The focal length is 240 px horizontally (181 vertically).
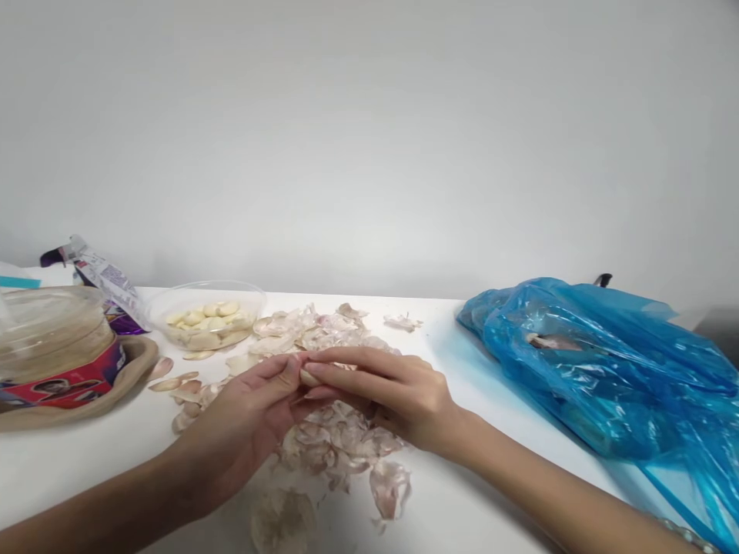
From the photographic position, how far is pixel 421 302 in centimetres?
50.9

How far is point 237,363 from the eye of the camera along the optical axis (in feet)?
0.899

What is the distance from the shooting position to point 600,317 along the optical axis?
335mm

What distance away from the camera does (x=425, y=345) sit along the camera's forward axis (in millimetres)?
375

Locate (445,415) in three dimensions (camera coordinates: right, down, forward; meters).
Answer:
(0.045, 0.112, 0.153)

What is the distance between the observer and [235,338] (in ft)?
0.962

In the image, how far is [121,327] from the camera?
0.283 meters

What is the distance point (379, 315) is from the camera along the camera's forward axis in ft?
1.413

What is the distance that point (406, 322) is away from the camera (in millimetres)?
416

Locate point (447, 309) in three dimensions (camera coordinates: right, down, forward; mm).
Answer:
(151, 85, 498)

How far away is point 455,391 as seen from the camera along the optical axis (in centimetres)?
30.7

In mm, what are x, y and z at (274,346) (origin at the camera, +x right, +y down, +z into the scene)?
(-119, 114, 291)
